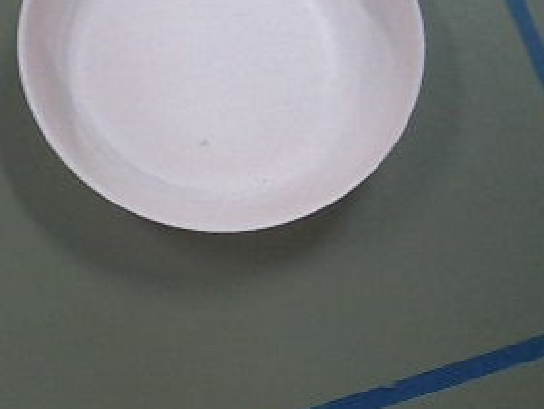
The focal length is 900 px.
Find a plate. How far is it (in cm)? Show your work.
Position in the image: (221, 41)
Opposite edges: (18, 46), (423, 46)
Size in pixels = 423 - 18 = 405 px
Physical size ≈ 20.7 cm
Distance = focal length * physical size / size in pixels = 900 * 20.7 / 405 = 46.0 cm
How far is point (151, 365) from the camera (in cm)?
43.1
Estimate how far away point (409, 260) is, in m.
0.445
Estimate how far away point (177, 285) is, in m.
0.441
